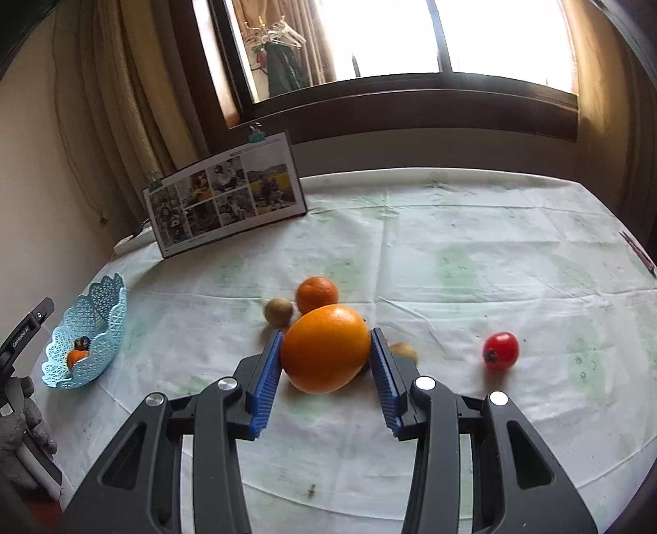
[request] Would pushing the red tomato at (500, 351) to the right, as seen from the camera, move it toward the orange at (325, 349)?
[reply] no
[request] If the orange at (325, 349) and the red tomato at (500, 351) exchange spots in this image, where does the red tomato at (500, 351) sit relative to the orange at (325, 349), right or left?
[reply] left
